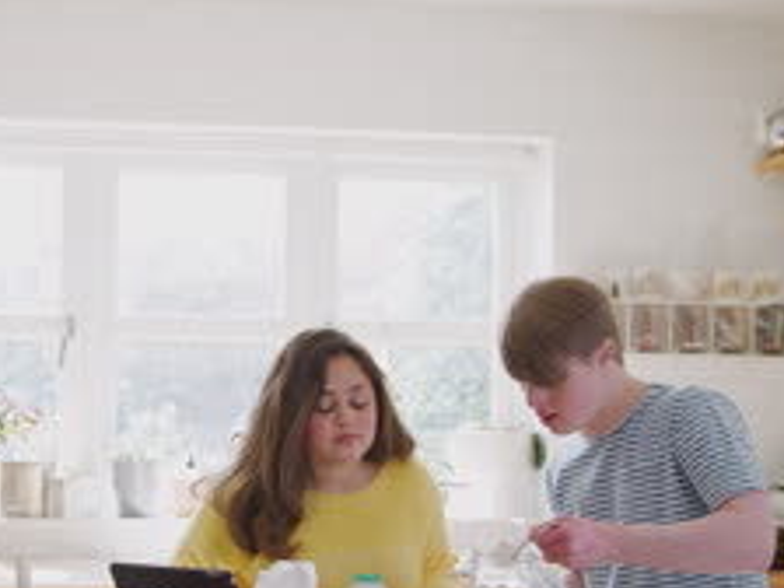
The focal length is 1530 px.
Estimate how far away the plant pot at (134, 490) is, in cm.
429.3
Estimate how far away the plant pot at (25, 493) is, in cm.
423.8
